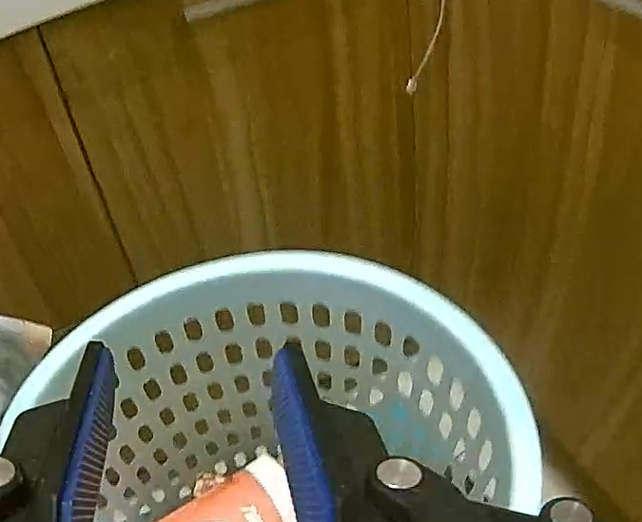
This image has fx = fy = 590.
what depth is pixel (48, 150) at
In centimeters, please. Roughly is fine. 50
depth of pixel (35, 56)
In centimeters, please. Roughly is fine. 44
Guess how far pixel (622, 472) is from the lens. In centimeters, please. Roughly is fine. 71
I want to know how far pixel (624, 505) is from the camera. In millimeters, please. 727
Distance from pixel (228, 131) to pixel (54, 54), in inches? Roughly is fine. 8
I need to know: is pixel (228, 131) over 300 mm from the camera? yes
